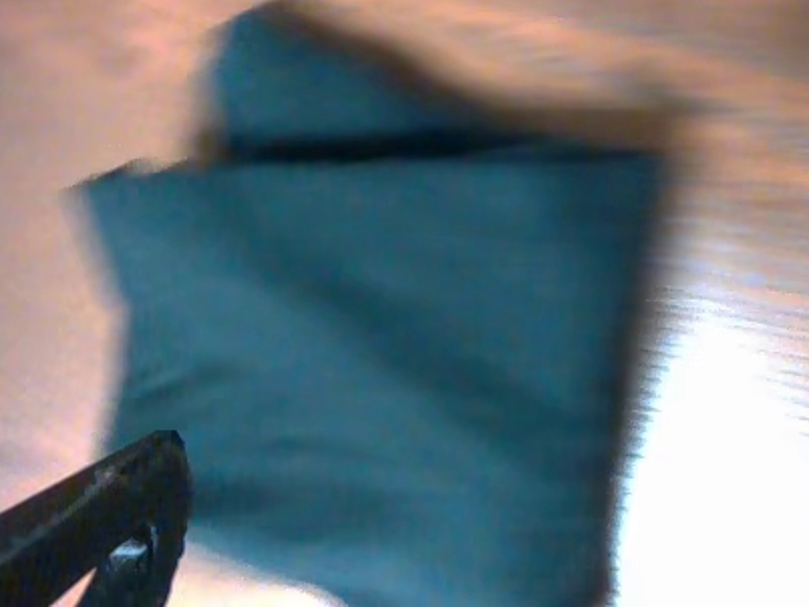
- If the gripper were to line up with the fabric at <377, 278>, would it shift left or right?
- Left
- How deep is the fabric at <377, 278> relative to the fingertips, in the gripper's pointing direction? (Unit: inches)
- Roughly 4.7 inches
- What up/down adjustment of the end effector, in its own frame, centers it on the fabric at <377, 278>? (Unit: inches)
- Down by 1.1 inches
